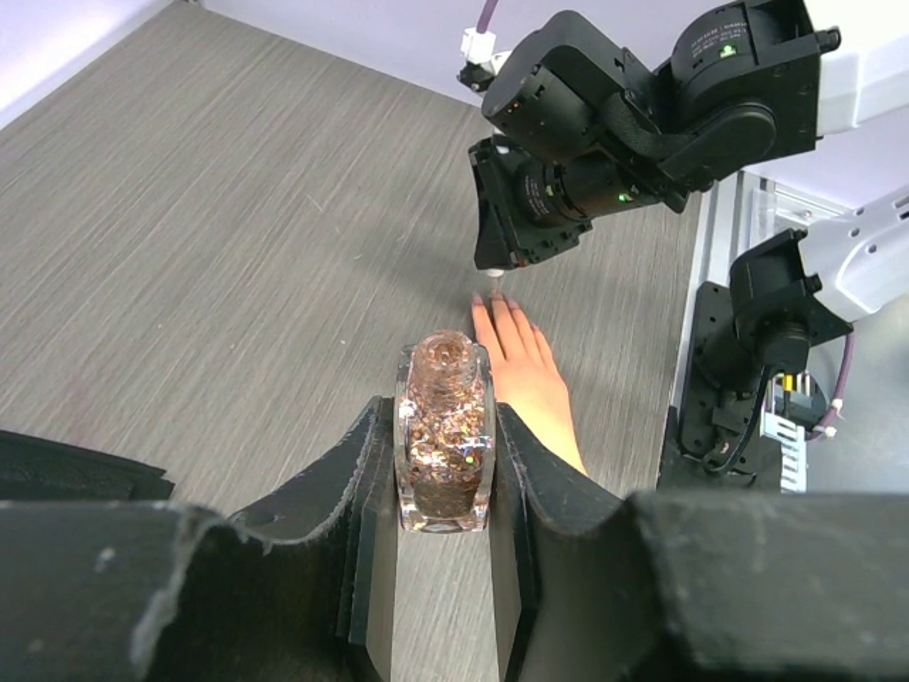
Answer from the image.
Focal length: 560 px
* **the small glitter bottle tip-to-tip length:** 1.7 inches
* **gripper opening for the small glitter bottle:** 0.8 inches
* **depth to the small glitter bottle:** 4.3 inches
